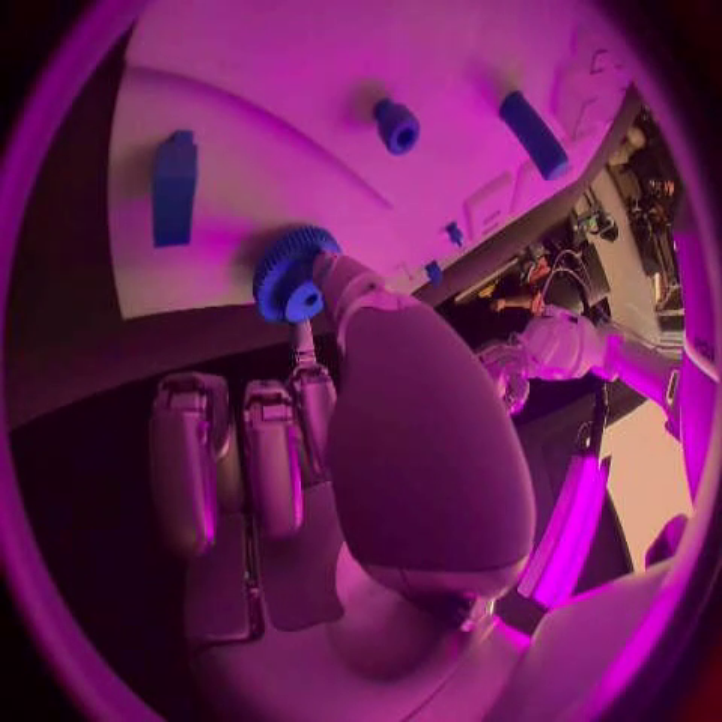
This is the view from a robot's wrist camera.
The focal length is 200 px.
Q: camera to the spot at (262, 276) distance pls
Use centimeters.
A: It's about 10.2 cm away.
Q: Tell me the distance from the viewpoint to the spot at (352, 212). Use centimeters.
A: The depth is 11.3 cm.
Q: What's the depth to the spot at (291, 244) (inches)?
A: Roughly 3.9 in.
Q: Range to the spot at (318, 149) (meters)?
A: 0.065 m.
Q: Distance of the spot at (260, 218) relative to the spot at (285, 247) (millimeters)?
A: About 18 mm apart.
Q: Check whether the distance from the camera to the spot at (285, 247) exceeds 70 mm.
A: Yes
